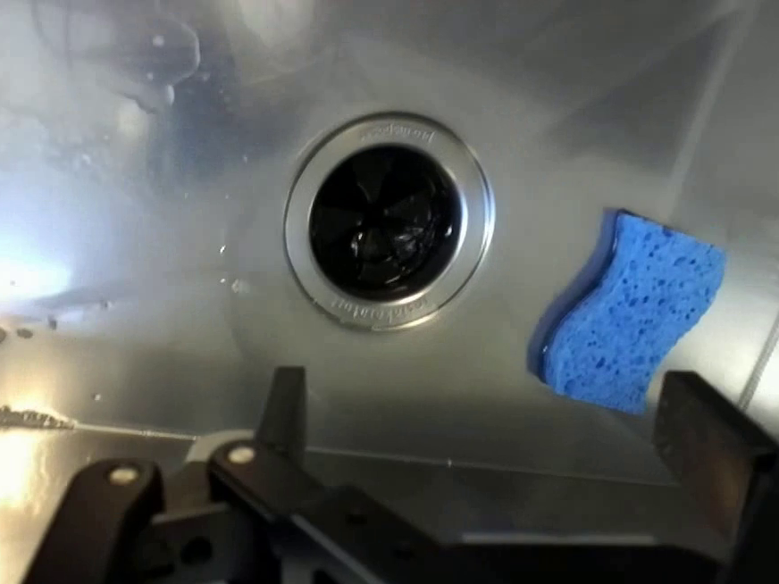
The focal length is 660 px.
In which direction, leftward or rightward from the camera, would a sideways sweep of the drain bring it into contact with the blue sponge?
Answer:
rightward
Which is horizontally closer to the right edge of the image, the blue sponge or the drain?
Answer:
the blue sponge
